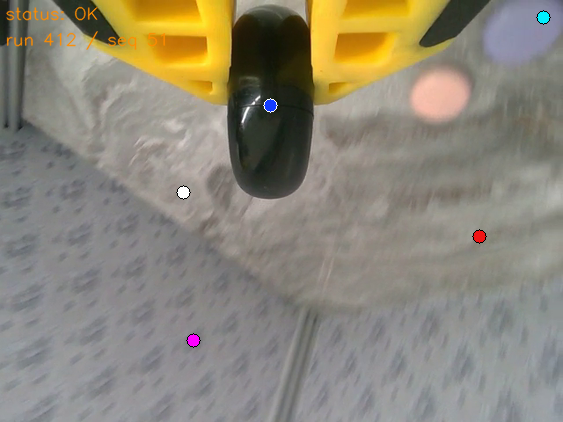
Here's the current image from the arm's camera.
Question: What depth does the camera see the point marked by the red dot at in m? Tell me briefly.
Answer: Close to 0.440 m.

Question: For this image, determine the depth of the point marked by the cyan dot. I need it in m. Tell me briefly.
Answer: 0.236 m from the camera.

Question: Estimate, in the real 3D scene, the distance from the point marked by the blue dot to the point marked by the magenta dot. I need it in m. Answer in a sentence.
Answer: My estimate is 0.695 m.

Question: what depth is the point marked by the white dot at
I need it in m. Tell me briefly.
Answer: 0.587 m, roughly.

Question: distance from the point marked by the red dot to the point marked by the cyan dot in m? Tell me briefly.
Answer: Roughly 0.274 m in a straight line.

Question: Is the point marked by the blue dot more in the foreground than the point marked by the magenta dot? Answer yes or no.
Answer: yes

